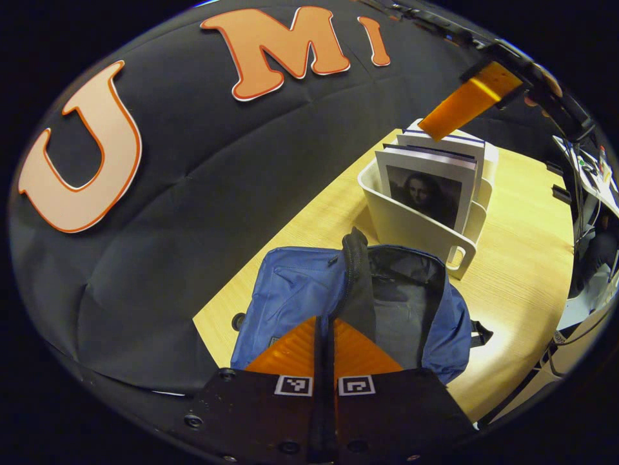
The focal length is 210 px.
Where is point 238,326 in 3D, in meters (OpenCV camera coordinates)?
(-0.186, 0.273, 0.460)

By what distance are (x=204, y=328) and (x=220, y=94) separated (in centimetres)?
65.5

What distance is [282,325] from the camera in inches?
12.46

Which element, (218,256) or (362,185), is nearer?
(362,185)

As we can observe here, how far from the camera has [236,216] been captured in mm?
467

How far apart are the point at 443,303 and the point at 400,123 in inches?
33.48

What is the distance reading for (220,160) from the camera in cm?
36.0

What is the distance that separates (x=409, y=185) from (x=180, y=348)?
29.57 inches

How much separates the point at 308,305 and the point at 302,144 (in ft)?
1.388

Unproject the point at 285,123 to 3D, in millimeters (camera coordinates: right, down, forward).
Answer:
(-58, -284, 413)

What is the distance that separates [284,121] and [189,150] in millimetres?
224

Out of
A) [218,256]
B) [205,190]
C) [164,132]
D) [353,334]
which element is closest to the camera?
[353,334]

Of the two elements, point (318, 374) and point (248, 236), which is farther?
point (248, 236)

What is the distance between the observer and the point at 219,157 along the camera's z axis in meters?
0.355

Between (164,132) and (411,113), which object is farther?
(411,113)

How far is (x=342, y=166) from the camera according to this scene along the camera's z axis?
2.133 ft

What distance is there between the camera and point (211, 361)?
46.3 centimetres

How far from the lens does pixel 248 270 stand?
0.556 meters

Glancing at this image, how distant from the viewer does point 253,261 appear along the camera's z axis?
570 mm

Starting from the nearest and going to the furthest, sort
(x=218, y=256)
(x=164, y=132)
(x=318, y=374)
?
1. (x=318, y=374)
2. (x=164, y=132)
3. (x=218, y=256)

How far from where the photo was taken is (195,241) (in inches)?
16.35

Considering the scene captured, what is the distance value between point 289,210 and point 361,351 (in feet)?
1.727

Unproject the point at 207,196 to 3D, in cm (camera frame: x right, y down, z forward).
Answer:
(-21.0, -8.4, 38.5)
